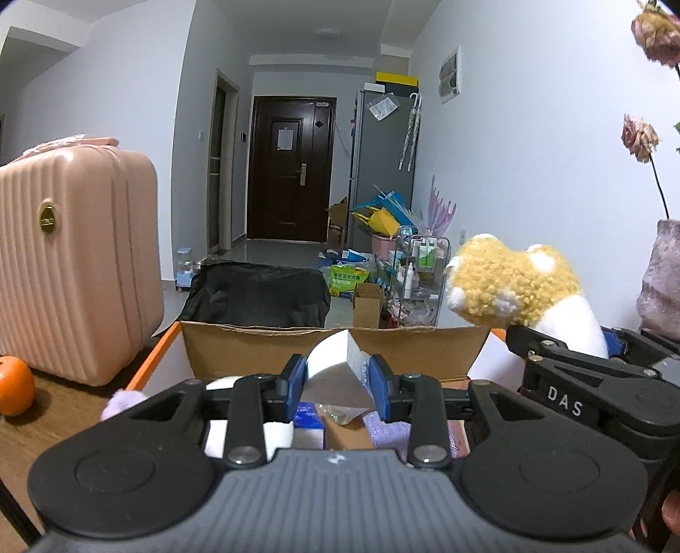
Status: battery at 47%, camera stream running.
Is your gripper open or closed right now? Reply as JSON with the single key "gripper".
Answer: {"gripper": "closed"}
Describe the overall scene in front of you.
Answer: You are looking into a white-walled home interior, with an open cardboard box of assorted items just beyond your gripper. A pink suitcase and an orange fruit are on the left, while a fluffy yellow-and-white plush and dried flowers in a vase are on the right. Further back are assorted household items, a tall grey fridge-like unit and a dark door.
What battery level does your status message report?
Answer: 47%
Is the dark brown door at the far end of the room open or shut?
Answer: The dark brown door is shut.
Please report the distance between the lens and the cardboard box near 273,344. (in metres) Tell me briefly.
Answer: 0.29 m or so.
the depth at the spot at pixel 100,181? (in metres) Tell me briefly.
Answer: Approximately 0.20 m.
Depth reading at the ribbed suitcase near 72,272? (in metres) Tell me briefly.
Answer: Close to 0.19 m.
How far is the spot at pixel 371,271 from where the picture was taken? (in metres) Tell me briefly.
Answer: Looks like 2.53 m.
